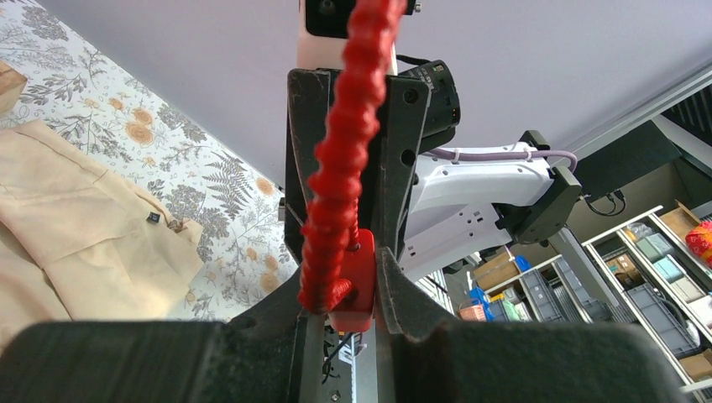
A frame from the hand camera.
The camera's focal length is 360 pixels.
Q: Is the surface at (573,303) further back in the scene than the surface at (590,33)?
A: yes
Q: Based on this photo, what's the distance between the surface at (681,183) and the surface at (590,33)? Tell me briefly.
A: Estimated: 411.2 centimeters.
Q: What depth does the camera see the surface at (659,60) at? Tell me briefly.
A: Maybe 65.9 centimeters.
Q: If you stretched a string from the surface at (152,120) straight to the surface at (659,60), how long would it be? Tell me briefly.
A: I get 90.1 centimeters.
